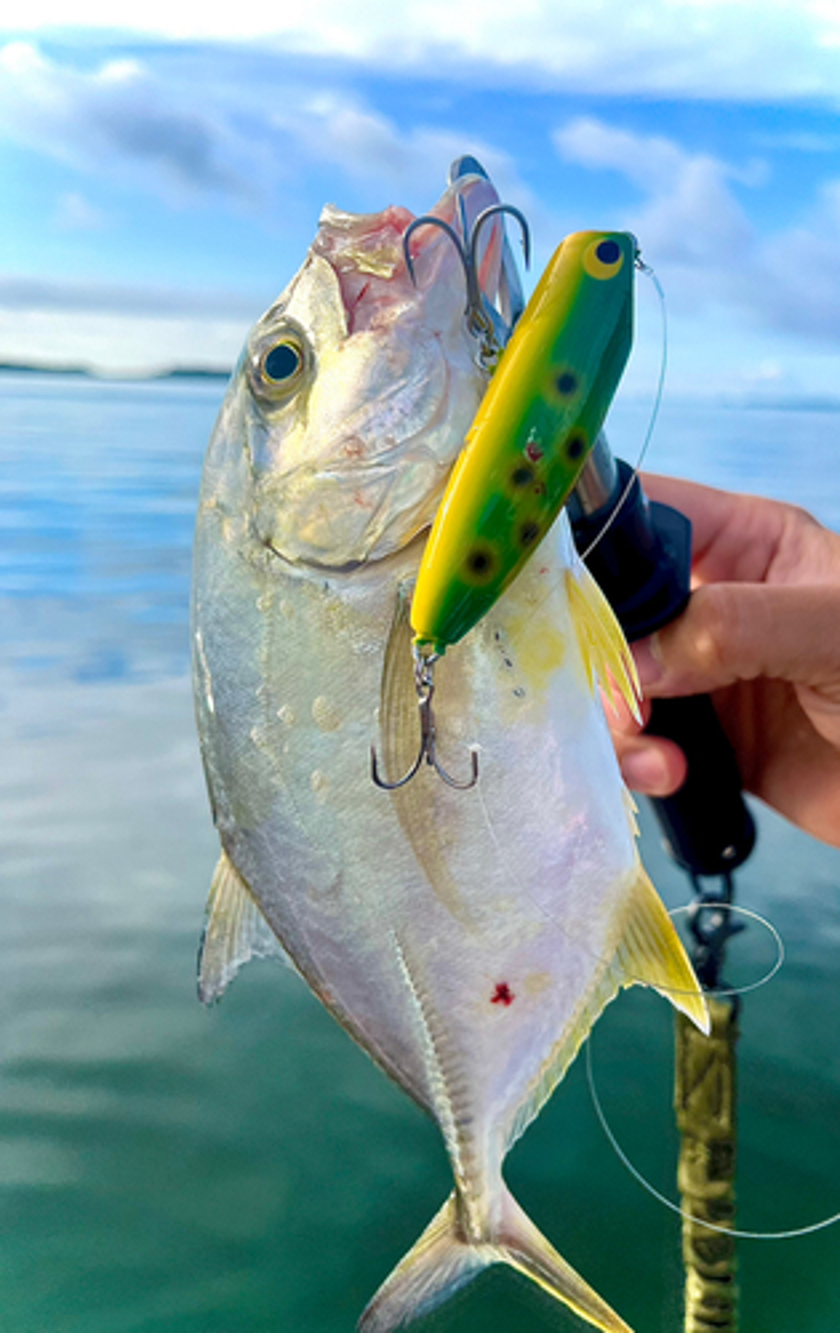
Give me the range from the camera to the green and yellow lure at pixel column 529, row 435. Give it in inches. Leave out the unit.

11.6

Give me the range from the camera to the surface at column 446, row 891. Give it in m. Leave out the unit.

0.359

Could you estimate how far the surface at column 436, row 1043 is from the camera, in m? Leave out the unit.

0.379

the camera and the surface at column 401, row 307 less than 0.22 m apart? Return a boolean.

False

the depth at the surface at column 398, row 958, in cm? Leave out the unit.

36.9

